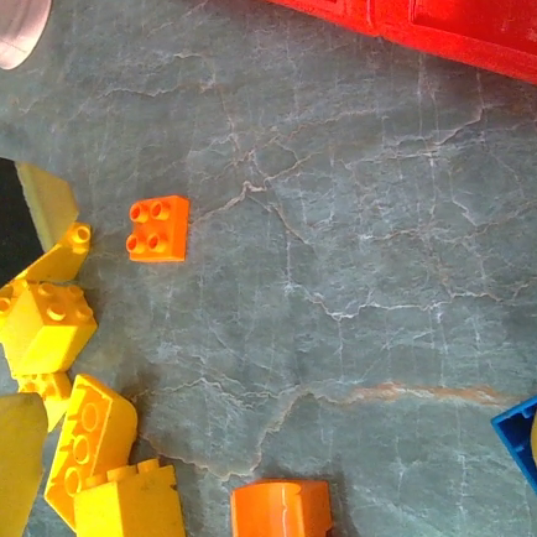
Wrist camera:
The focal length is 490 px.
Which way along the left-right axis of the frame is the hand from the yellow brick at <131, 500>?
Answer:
Right.
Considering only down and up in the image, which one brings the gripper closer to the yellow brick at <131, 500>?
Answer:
Down.
